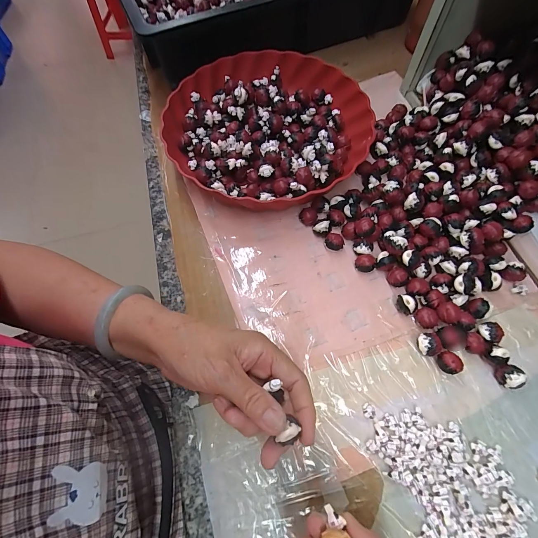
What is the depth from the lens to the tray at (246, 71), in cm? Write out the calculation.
Edges: (161, 134), (375, 134)
Actual size across the line of sight: about 26.3 cm
Size in pixels = 375 - 161 = 214 px
Focal length: about 300 px
Distance from the camera = focal length * actual size / size in pixels = 300 * 26.3 / 214 = 36.9 cm
